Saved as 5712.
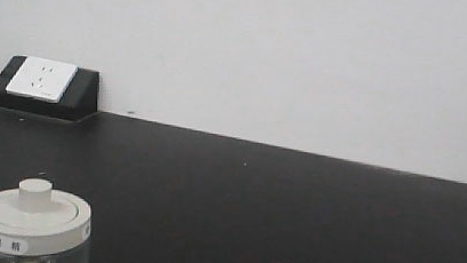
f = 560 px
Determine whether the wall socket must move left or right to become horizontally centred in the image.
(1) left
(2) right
(2) right
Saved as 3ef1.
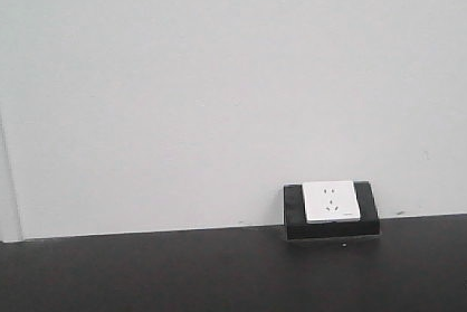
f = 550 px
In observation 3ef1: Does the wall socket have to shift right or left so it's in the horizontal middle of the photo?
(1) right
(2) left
(2) left
